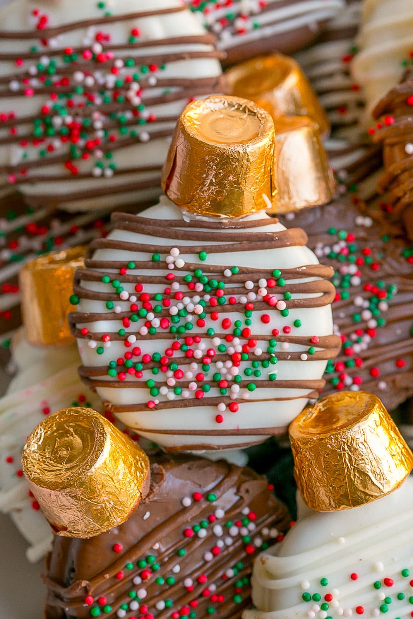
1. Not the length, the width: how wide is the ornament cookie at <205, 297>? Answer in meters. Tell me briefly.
The width of the ornament cookie at <205, 297> is 0.046 m.
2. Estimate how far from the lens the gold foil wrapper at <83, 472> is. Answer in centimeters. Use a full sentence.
In this image, the depth of the gold foil wrapper at <83, 472> is roughly 15.6 cm.
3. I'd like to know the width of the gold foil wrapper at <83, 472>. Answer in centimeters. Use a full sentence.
The width of the gold foil wrapper at <83, 472> is 1.9 cm.
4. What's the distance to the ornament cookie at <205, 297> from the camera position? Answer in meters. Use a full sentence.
The distance from the camera to the ornament cookie at <205, 297> is 0.169 m.
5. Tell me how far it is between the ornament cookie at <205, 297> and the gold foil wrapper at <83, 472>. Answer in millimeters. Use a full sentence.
Going straight from the ornament cookie at <205, 297> to the gold foil wrapper at <83, 472> covers 38 mm.
